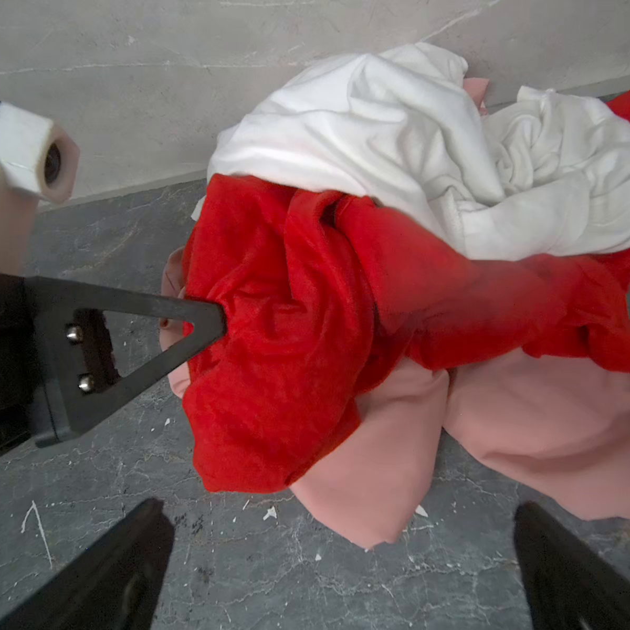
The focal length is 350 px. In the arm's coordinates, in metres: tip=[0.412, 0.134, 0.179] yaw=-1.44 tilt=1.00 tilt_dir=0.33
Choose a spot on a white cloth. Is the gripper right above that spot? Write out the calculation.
White cloth: pixel (462, 178)
Where the gripper would land: (404, 518)
Gap right in the picture ≈ 0.061 m
Gap up in the picture ≈ 0.184 m
Picture right, in the arm's axes = (cos(yaw), sin(yaw)) = (cos(-1.44), sin(-1.44)) = (0.130, -0.991)
Picture up, in the arm's axes = (-sin(yaw), cos(yaw)) = (0.991, 0.130)
Move = gap right × picture right + gap up × picture up = 0.061 × (0.130, -0.991) + 0.184 × (0.991, 0.130) = (0.190, -0.037) m
New position = tip + move = (0.412, 0.134) + (0.190, -0.037) = (0.602, 0.097) m
Distance to move = √(0.190² + (-0.037)²) = 0.194 m
Lined up (within 0.02 m)? 0.194 ≥ 0.02, so no
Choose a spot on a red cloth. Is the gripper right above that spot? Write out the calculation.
Red cloth: pixel (339, 290)
Where the gripper would land: (404, 518)
Gap right in the picture ≈ -0.013 m
Gap up in the picture ≈ 0.094 m
Picture right, in the arm's axes = (cos(yaw), sin(yaw)) = (cos(-1.44), sin(-1.44)) = (0.130, -0.991)
Picture up, in the arm's axes = (-sin(yaw), cos(yaw)) = (0.991, 0.130)
Move = gap right × picture right + gap up × picture up = -0.013 × (0.130, -0.991) + 0.094 × (0.991, 0.130) = (0.091, 0.025) m
New position = tip + move = (0.412, 0.134) + (0.091, 0.025) = (0.503, 0.159) m
Distance to move = √(0.091² + 0.025²) = 0.094 m
Lined up (within 0.02 m)? 0.094 ≥ 0.02, so no
